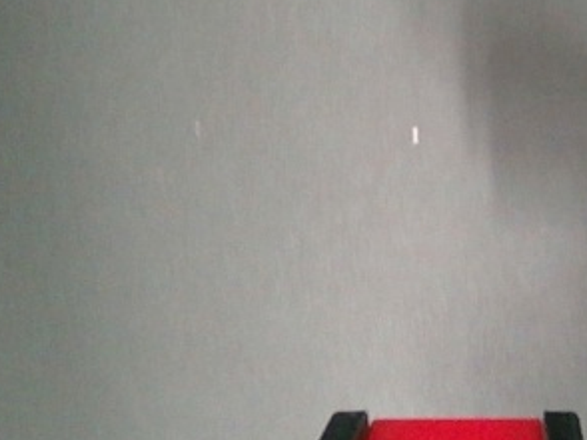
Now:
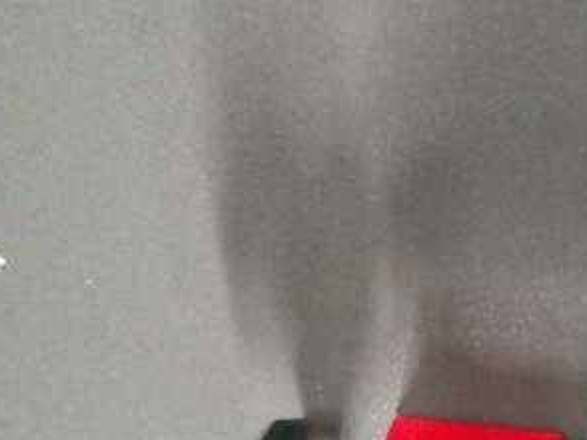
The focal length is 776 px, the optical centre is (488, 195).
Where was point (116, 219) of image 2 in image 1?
out of view
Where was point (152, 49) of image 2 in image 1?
out of view
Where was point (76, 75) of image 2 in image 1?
out of view
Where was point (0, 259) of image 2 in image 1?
out of view
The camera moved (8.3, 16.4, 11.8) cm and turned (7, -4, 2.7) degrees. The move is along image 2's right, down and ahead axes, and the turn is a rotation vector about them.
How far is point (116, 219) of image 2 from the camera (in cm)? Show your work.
Same point in image 1: out of view, so can't triangulate
Depth by eye: about 15.3 cm
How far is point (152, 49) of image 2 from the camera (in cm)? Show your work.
Same point in image 1: out of view, so can't triangulate
Depth by eye: about 14.2 cm
